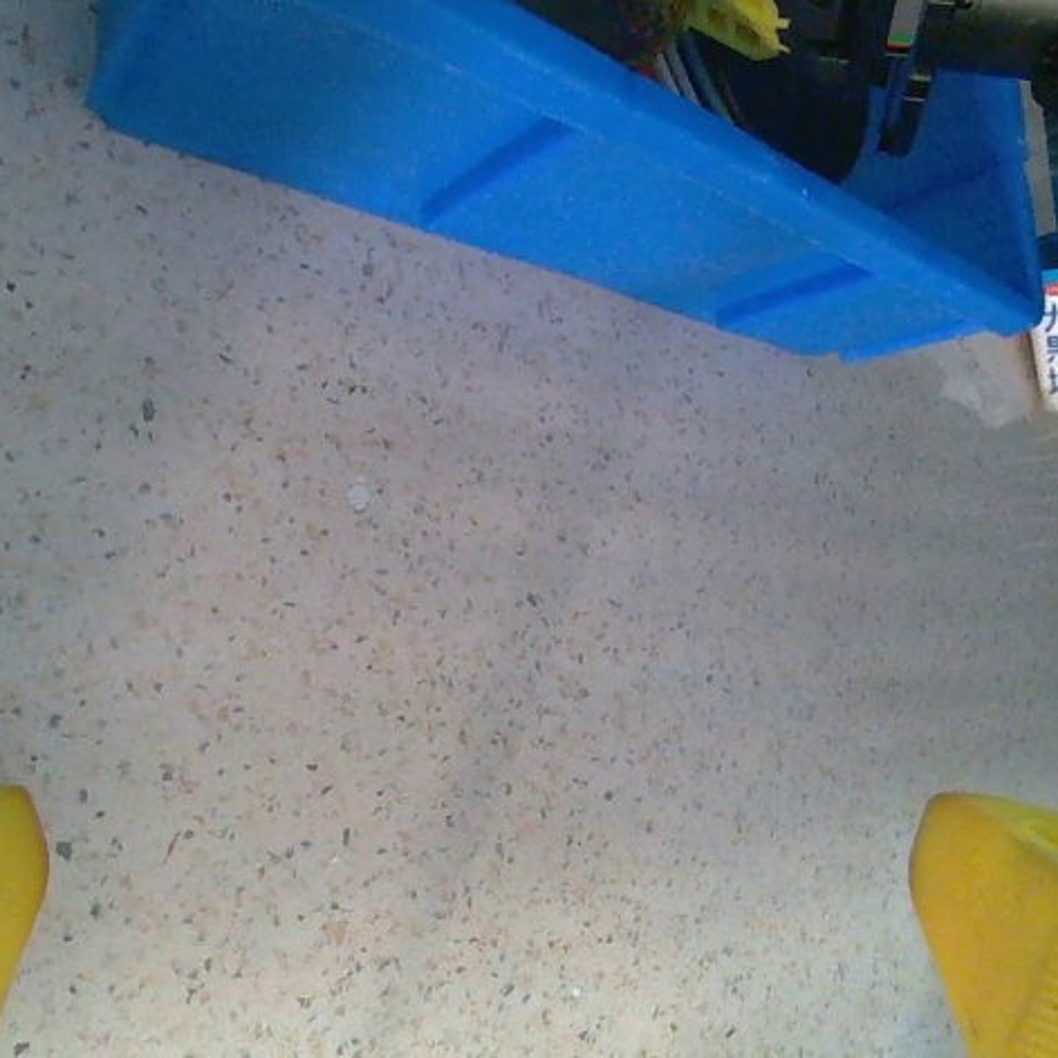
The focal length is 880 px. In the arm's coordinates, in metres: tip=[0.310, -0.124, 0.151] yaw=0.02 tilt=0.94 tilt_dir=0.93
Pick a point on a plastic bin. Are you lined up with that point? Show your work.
Plastic bin: pixel (429, 106)
Where the gripper would land, going straight down: (87, 766)
Offset right in the picture ≈ 0.041 m
Offset up in the picture ≈ 0.150 m
Picture right, in the arm's axes = (cos(yaw), sin(yaw)) = (cos(0.02), sin(0.02)) = (1.000, 0.020)
Picture up, in the arm's axes = (-sin(yaw), cos(yaw)) = (-0.020, 1.000)
Move = offset right × picture right + offset up × picture up = 0.041 × (1.000, 0.020) + 0.150 × (-0.020, 1.000) = (0.038, 0.151) m
New position = tip + move = (0.310, -0.124) + (0.038, 0.151) = (0.348, 0.027) m
Length of the move = √(0.038² + 0.151²) = 0.156 m
Lined up (within 0.02 m)? 0.156 ≥ 0.02, so no
